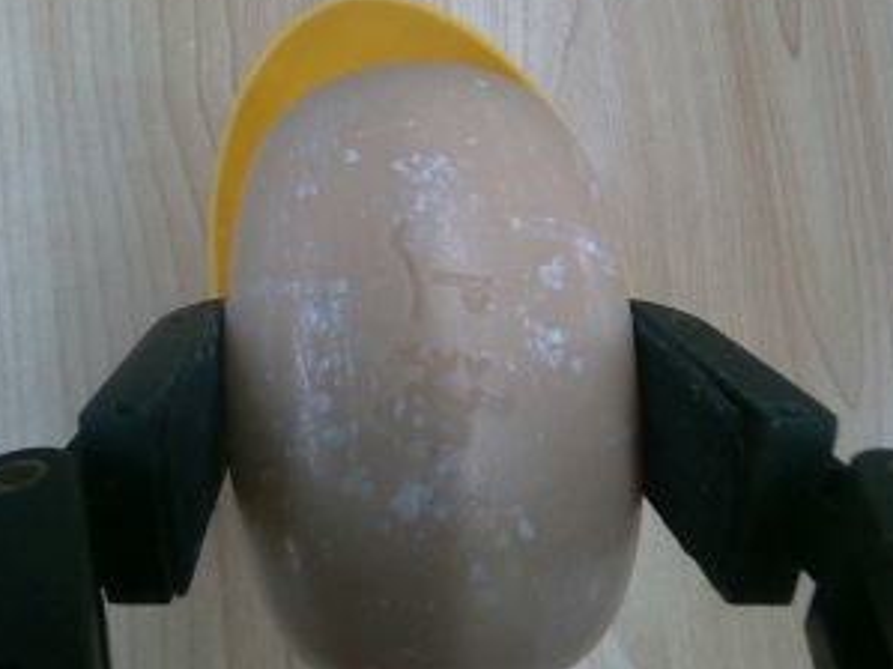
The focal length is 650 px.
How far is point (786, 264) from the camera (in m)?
0.17
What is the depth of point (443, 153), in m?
0.08
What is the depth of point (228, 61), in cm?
17.5
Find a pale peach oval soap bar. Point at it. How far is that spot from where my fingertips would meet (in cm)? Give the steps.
Where the fingertips would meet: pixel (423, 350), depth: about 11.2 cm
Pale peach oval soap bar: pixel (431, 386), depth: about 7.2 cm
Forward = object depth - fingertip depth = 7.2 - 11.2 = -4.0 cm
Right of the fingertips: about -0.2 cm
Down from the fingertips: about 0.2 cm
Straight-line distance = sqrt(forward^2 + right^2 + down^2) = sqrt((-4.0)^2 + (-0.2)^2 + 0.2^2) = 4.0 cm
